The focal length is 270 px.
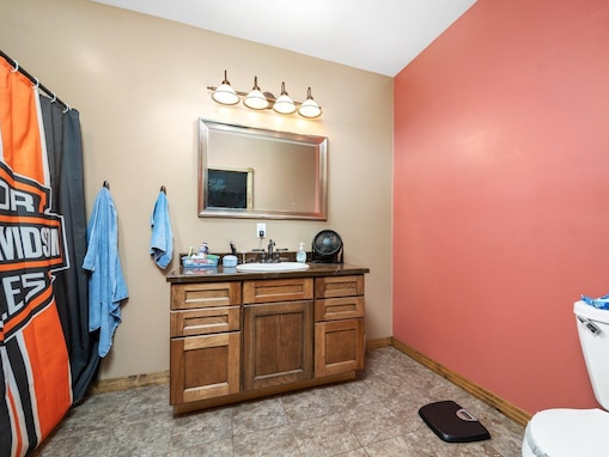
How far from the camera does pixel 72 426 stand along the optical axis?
63.2 inches

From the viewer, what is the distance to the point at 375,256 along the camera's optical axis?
2.59 metres

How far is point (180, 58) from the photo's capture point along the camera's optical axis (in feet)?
7.10

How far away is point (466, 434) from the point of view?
134 cm

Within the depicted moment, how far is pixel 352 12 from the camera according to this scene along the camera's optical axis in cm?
195

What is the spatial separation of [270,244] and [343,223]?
0.71 meters

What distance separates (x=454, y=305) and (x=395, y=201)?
3.64 ft

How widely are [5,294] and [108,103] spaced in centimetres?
137

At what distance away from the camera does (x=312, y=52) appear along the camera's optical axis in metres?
2.39

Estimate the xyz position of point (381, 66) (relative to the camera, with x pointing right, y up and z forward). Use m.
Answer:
(0.73, 1.50, 2.53)

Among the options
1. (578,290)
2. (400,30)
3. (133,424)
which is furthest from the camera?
(400,30)

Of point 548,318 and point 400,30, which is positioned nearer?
point 548,318

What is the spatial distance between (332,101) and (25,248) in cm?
230

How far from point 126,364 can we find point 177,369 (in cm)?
72

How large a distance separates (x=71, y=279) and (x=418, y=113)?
2818 mm

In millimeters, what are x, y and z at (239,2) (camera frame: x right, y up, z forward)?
(-423, 1533, 1942)

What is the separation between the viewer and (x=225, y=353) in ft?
5.36

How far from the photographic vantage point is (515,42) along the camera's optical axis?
1550 mm

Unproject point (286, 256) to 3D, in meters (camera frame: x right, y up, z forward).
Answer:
(-0.13, -0.24, 2.31)

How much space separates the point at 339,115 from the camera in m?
2.51

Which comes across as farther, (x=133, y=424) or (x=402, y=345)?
(x=402, y=345)

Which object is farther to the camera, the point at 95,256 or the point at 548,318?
the point at 95,256

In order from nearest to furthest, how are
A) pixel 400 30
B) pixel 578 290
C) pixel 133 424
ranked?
pixel 578 290 → pixel 133 424 → pixel 400 30
